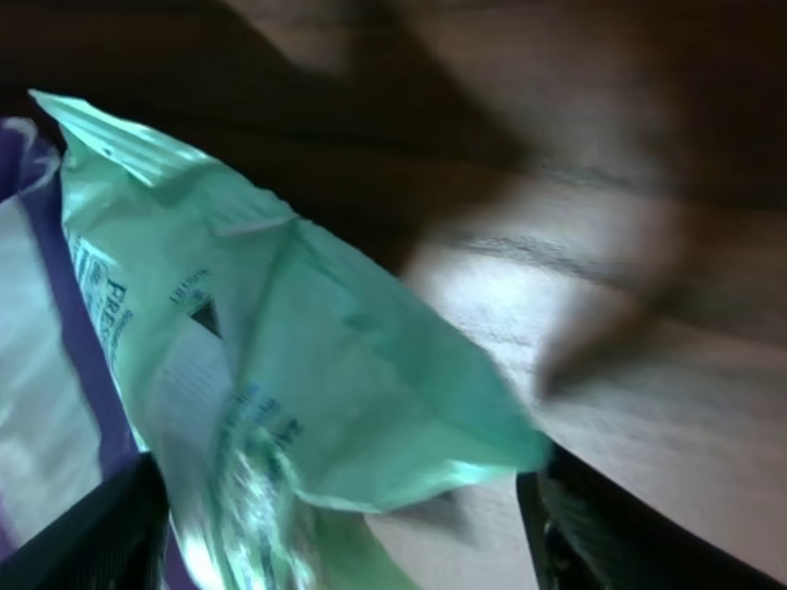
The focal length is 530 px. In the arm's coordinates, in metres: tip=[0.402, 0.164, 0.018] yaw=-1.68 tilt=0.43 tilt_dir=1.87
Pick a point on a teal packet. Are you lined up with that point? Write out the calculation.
Teal packet: pixel (323, 408)
Going straight down, the gripper lands at: (380, 381)
Offset right in the picture: about 0.000 m
Offset up in the picture: about 0.022 m (measured parallel to the ground, though from here the point appears below the landing spot)
Picture right, in the arm's axes = (cos(yaw), sin(yaw)) = (cos(-1.68), sin(-1.68)) = (-0.109, -0.994)
Picture up, in the arm's axes = (-sin(yaw), cos(yaw)) = (0.994, -0.109)
Move = offset right * picture right + offset up * picture up = 0.000 * (-0.109, -0.994) + 0.022 * (0.994, -0.109) = (0.022, -0.002) m
Goal = tip + move = (0.402, 0.164) + (0.022, -0.002) = (0.424, 0.162) m
Length of the move = sqrt(0.022^2 + (-0.002)^2) = 0.022 m
Lined up (within 0.02 m)? 0.022 >= 0.02, so no
